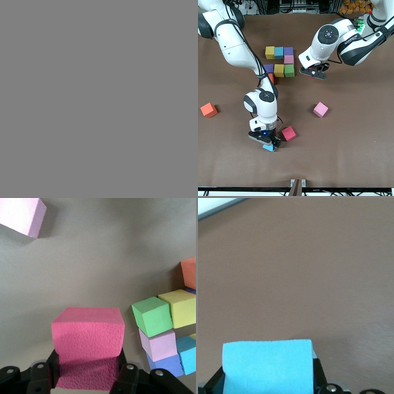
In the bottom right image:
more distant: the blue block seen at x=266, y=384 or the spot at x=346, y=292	spot at x=346, y=292
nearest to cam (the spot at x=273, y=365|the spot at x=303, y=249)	spot at x=273, y=365
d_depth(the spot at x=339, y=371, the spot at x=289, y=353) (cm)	5
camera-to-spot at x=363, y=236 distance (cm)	23
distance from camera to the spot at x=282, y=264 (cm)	23
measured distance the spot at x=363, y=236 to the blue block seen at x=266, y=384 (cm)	18
